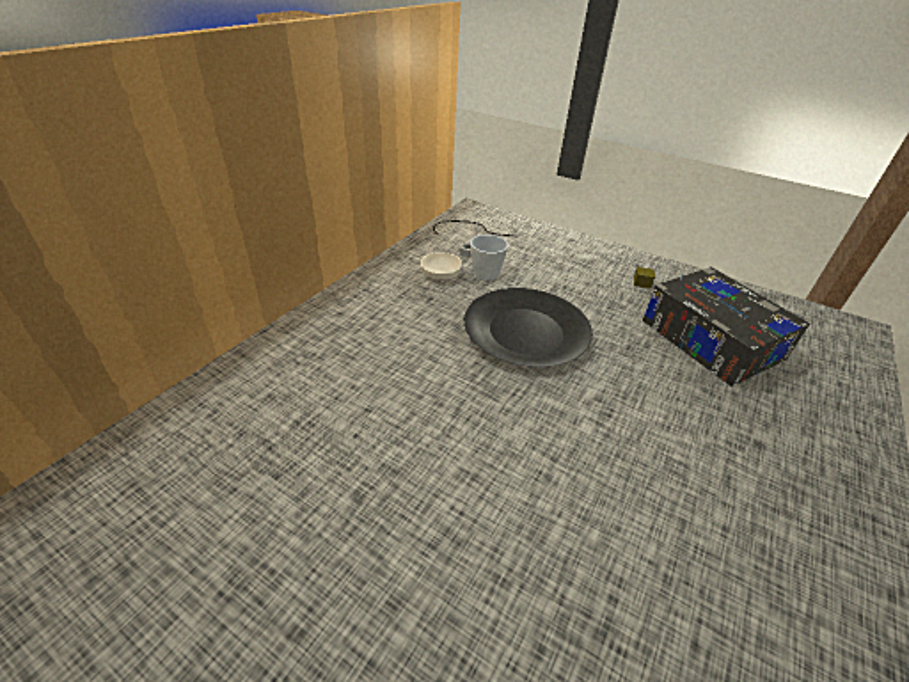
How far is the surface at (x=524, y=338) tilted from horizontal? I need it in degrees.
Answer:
0
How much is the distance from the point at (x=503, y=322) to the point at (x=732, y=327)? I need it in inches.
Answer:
17
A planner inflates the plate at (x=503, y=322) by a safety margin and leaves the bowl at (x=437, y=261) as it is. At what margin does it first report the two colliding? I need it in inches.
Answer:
4
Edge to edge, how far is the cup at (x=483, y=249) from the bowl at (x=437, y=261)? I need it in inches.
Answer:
1
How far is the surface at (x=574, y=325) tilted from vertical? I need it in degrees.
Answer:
70
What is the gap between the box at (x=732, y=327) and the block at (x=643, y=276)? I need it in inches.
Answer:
3
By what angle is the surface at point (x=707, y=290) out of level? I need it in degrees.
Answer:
0
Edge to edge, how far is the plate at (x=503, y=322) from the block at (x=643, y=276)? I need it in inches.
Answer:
8
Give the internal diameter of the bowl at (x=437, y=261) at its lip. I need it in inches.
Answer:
4
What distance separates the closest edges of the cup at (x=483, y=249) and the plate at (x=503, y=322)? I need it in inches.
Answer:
3
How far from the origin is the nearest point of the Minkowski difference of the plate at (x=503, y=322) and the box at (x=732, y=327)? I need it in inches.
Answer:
5
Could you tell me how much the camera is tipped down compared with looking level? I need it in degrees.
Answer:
40
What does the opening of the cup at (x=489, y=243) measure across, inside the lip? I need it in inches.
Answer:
3
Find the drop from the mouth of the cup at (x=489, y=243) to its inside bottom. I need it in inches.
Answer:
3
